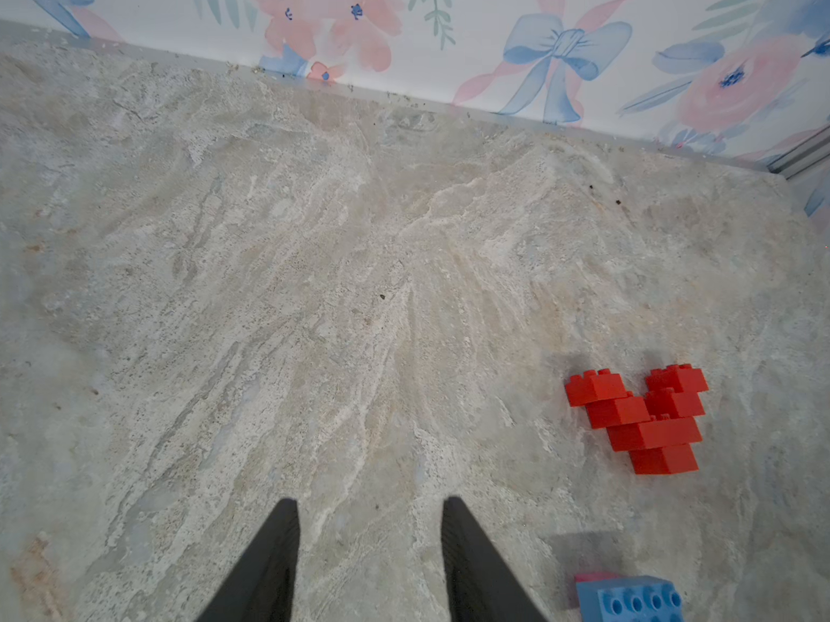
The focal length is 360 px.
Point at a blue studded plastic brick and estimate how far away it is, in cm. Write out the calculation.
Location: (642, 598)
Edges: (578, 598), (681, 598)
Size in pixels = 681 − 578 = 103 px
Real size ≈ 6.5 cm
Distance from the camera = focal length × real size ÷ size in pixels = 360 × 6.5 ÷ 103 = 22.7 cm
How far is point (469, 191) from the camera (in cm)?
38.5
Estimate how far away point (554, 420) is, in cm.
30.8
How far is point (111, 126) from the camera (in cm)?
31.1
